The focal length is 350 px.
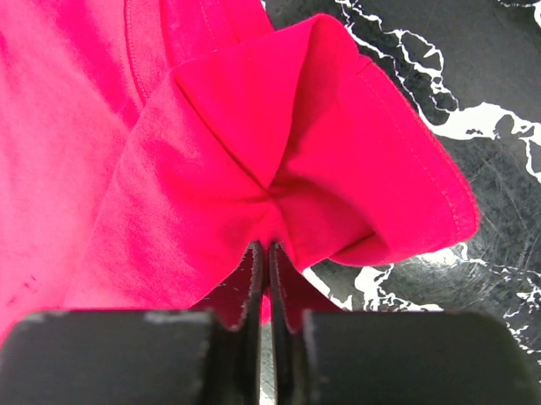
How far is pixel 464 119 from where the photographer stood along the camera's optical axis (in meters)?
0.147

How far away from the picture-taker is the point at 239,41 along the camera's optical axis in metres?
0.160

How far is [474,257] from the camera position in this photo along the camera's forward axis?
0.154 meters

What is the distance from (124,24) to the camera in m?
0.170

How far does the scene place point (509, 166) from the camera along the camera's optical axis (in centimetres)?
14.6

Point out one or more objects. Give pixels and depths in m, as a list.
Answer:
- red sleeve (205, 168): 0.147 m

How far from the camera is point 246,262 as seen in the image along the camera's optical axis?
0.391 ft

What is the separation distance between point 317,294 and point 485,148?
0.359ft

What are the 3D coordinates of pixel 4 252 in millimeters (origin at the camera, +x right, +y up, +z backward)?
(-169, -32, -215)

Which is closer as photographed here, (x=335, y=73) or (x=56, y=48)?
(x=335, y=73)

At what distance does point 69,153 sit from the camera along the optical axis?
0.194 metres

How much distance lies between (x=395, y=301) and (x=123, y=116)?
0.541 ft

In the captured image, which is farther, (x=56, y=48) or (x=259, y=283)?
(x=56, y=48)

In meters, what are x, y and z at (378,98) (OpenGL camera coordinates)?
(0.043, 0.041, -0.136)

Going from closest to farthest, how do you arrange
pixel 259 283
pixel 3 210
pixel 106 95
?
1. pixel 259 283
2. pixel 106 95
3. pixel 3 210

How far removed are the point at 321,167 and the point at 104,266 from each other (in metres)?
0.119

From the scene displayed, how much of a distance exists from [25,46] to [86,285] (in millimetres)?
134

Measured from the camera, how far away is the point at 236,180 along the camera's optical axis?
151 mm
